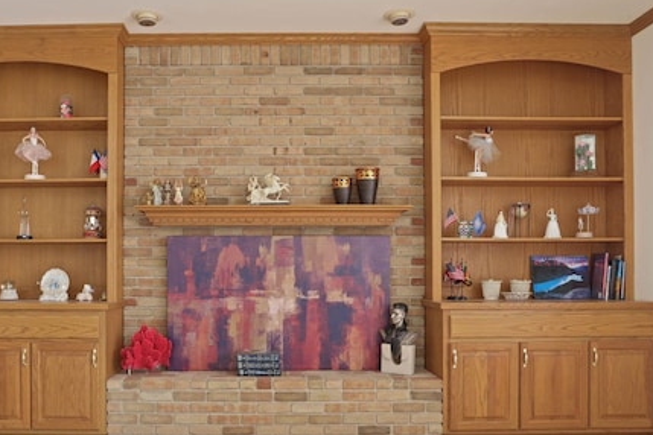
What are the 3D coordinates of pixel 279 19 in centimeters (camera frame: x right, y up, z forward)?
(-30, 126, 403)

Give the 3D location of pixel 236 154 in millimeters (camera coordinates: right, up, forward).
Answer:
(-619, 433, 4329)

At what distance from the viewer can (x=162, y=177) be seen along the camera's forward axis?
4.28m

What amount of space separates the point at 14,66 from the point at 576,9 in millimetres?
3750

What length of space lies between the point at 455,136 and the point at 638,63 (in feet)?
3.98

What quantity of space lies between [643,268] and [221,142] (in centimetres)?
286

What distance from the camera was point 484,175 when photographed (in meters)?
4.26

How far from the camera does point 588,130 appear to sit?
4.60 metres

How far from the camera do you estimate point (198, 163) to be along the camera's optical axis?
431 cm

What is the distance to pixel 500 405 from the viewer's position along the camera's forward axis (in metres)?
3.95

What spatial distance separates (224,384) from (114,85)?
81.0 inches

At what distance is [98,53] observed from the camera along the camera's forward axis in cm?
408

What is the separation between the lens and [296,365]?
4.21 meters

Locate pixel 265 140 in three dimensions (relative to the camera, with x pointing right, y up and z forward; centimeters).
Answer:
(-42, 53, 435)

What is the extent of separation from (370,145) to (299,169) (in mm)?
519

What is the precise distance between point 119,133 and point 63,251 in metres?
0.93

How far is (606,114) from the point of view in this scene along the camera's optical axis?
4551 millimetres

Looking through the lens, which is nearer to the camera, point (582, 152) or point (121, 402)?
point (121, 402)

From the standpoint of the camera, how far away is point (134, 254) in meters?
4.23
